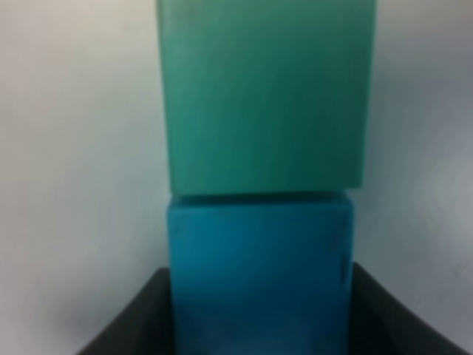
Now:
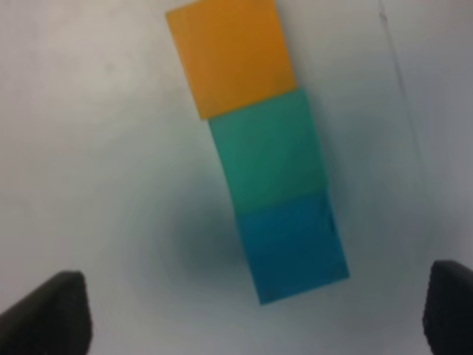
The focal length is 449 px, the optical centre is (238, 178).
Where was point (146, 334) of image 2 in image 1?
out of view
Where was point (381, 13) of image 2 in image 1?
out of view
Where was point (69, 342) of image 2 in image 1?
on the gripper
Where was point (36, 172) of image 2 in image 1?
out of view
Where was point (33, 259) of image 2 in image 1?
out of view
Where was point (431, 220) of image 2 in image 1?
out of view
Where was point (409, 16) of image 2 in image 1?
out of view
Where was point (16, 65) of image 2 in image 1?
out of view
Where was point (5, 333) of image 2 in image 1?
on the gripper
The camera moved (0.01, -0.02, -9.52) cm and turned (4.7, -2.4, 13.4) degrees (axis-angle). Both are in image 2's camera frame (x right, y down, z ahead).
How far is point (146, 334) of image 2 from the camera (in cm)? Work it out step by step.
Same point in image 1: out of view, so can't triangulate
Depth by eye ≈ 21.6 cm
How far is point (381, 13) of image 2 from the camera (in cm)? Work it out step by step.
Same point in image 1: out of view, so can't triangulate
Depth by eye ≈ 20.2 cm
